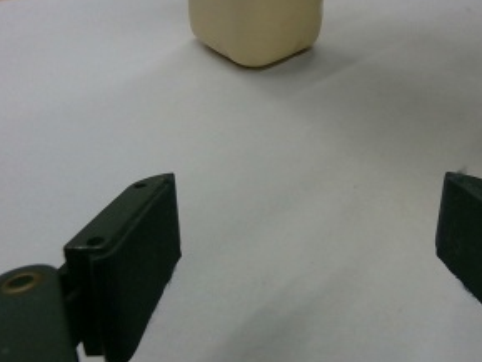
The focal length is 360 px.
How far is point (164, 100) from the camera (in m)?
0.236
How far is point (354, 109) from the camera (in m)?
0.242
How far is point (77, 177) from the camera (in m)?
0.185
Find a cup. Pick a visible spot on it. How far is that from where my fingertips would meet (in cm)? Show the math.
Where the fingertips would meet: at (311, 192), depth: about 11.4 cm
Cup: at (257, 12), depth: about 22.9 cm
Forward = object depth - fingertip depth = 22.9 - 11.4 = 11.5 cm
Right of the fingertips: about -2.4 cm
Down from the fingertips: about -10.7 cm
Distance = sqrt(forward^2 + right^2 + down^2) = sqrt(11.5^2 + (-2.4)^2 + (-10.7)^2) = 15.9 cm
